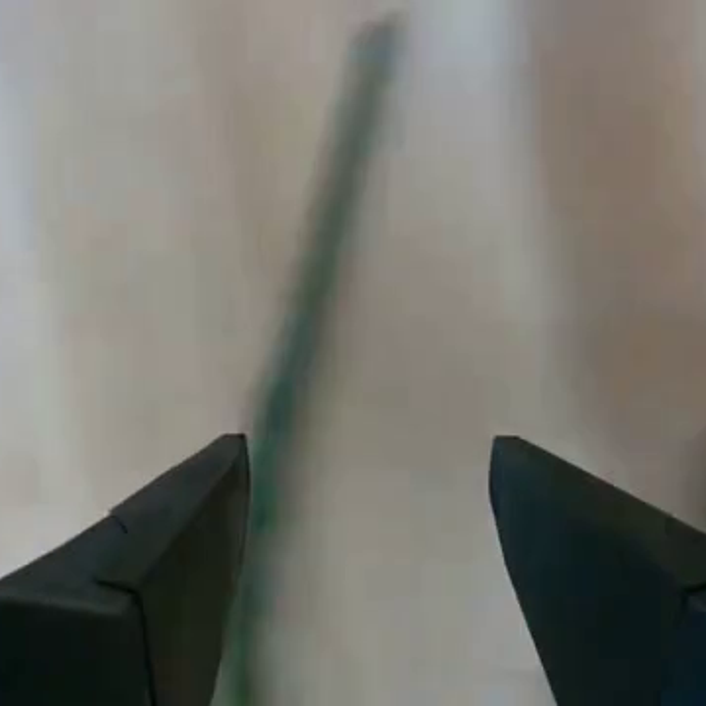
the thin green stem @ x=312, y=334 axial distance ahead of gripper:
7 cm
lateral correction for the thin green stem @ x=312, y=334:
left
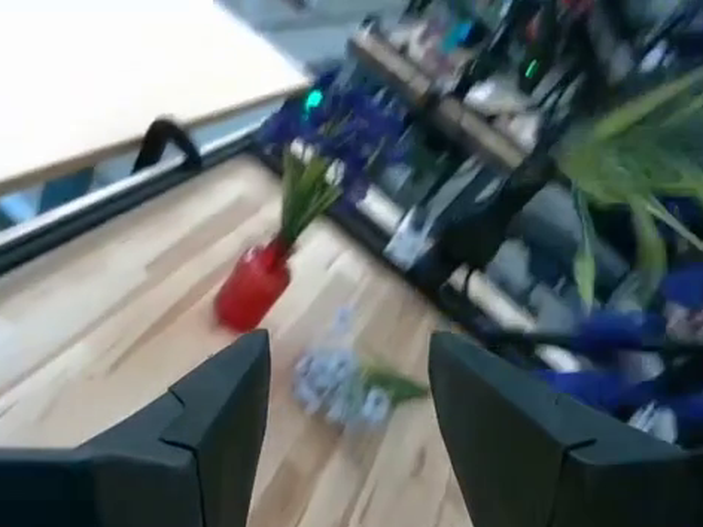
the red vase @ x=253, y=286 axial distance ahead of gripper:
38 cm
lateral correction for the red vase @ x=253, y=286:
left
